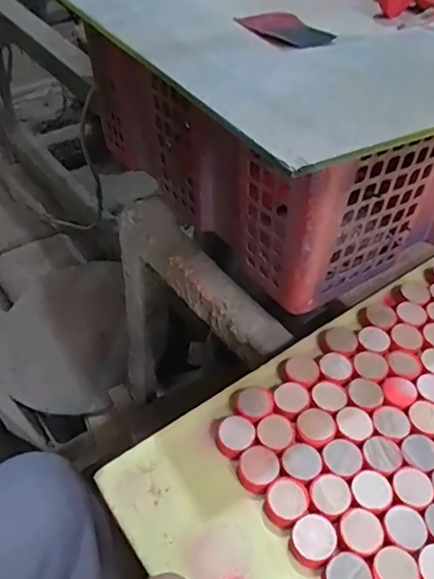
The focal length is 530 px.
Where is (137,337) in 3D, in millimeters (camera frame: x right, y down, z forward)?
(-85, 52, 586)

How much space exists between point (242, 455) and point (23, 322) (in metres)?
0.875

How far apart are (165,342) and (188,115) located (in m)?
0.660

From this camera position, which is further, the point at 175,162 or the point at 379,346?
the point at 175,162

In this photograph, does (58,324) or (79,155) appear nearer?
(58,324)

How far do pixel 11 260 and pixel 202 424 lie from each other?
97.3 centimetres

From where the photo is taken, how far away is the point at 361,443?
304mm

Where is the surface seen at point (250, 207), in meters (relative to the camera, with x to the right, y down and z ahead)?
(0.023, -0.056, 0.361)

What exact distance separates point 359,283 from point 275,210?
104 mm

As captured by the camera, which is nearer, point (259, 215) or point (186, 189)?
point (259, 215)

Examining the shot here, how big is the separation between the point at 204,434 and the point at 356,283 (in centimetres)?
16.6

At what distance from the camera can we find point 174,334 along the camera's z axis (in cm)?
100.2

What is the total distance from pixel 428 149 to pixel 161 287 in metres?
0.680

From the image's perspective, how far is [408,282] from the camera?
0.403 m

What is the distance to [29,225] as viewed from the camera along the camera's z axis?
1327 millimetres

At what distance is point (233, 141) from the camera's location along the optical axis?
0.348 meters

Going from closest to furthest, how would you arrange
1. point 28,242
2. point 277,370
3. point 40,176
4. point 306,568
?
point 306,568, point 277,370, point 28,242, point 40,176

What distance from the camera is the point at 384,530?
26.9 centimetres

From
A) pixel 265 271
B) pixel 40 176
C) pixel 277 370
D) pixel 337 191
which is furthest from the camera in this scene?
pixel 40 176

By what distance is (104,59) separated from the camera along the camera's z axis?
20.09 inches

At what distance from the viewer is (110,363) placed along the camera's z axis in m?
0.926

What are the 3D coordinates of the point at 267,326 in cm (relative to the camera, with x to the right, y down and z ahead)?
(3.9, 2.8, 40.6)

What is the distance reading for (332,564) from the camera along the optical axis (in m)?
0.260
